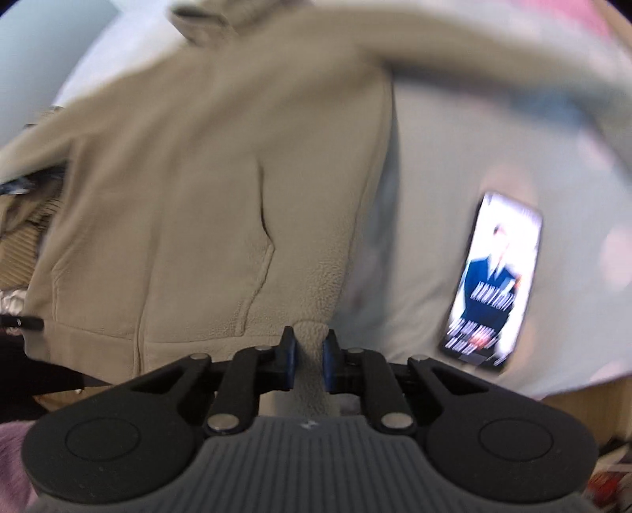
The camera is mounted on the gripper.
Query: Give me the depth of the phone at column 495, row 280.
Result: 23.3 centimeters
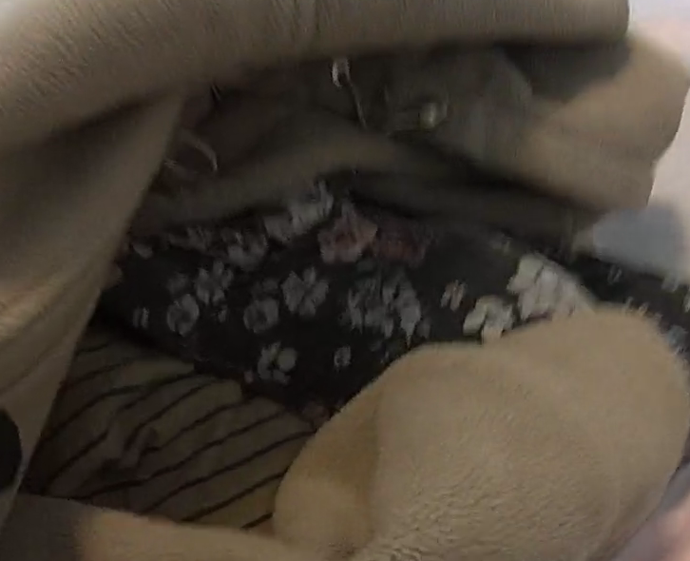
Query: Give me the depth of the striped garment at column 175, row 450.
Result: 23.8 centimeters
